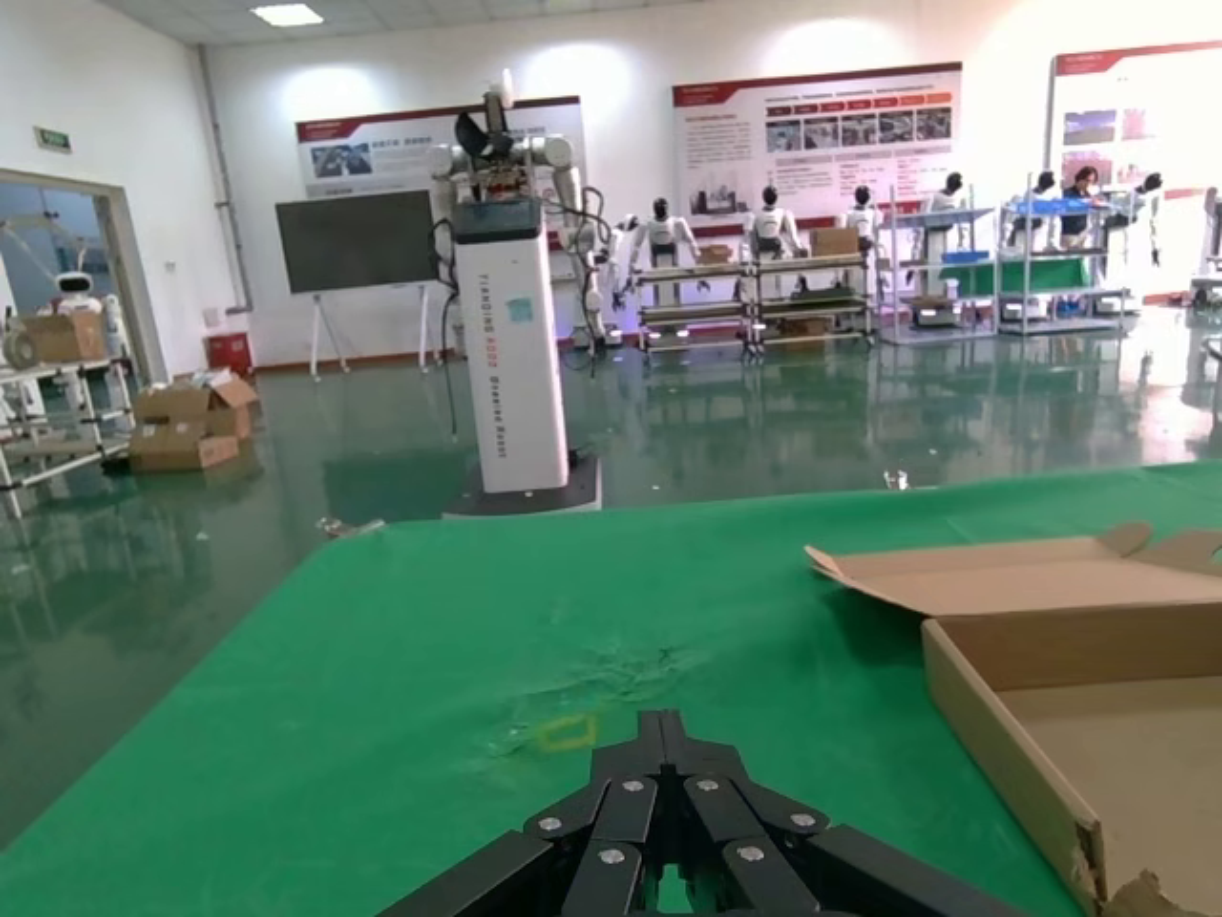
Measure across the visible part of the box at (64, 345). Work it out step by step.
Physical size ≈ 28.7 cm
Opposite edges: (62, 315), (66, 362)
Size in the image = √((66 - 62)² + (362 - 315)²) = 47 px
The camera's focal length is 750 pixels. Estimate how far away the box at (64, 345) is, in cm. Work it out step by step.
Depth = focal length × physical size / size in the image = 750 × 28.7 / 47 = 458.0 cm
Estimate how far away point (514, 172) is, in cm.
259.4
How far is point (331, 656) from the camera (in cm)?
62.7
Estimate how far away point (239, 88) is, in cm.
654.0
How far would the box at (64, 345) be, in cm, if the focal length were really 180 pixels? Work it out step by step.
Depth = focal length × physical size / size in the image = 180 × 28.7 / 47 = 109.9 cm
